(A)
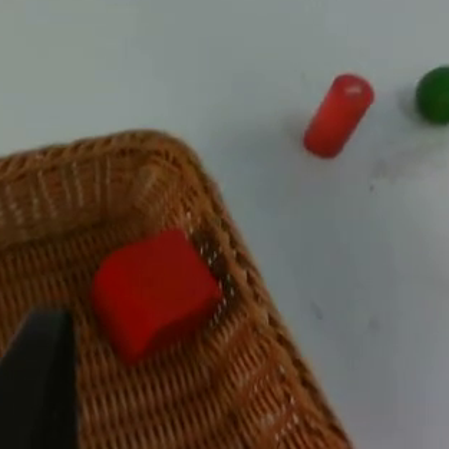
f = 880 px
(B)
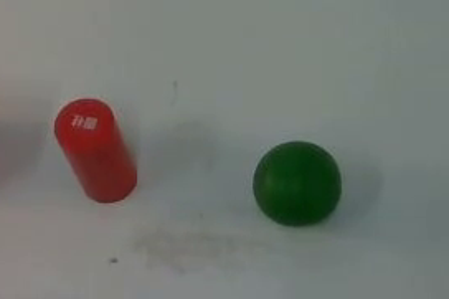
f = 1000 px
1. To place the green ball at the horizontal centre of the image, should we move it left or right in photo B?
left
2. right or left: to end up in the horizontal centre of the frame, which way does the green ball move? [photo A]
left
